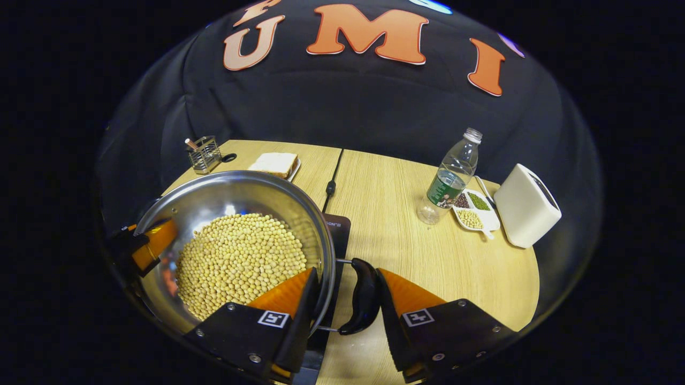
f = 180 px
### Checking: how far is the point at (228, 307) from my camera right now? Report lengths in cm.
Approximately 6.5cm.

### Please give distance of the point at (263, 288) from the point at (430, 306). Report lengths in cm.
Approximately 14.9cm.

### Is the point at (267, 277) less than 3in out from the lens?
No.

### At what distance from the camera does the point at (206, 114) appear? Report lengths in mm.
Approximately 422mm.

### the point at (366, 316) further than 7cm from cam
Yes.

